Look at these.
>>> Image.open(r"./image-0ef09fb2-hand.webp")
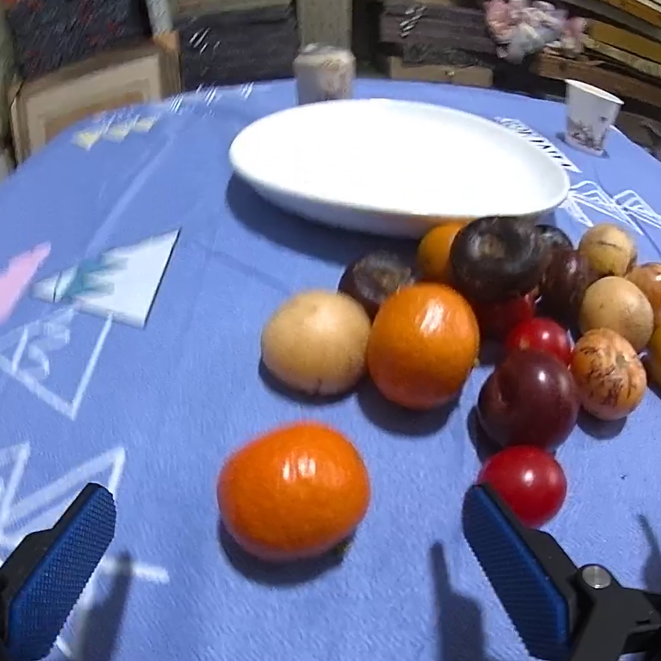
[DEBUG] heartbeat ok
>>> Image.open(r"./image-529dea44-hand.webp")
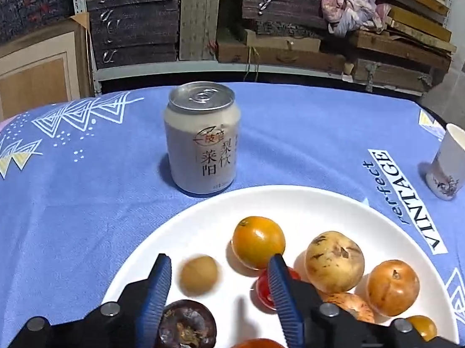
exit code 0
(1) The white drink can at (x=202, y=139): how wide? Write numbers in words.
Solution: Six centimetres.
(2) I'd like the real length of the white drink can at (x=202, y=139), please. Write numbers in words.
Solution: Ten centimetres.
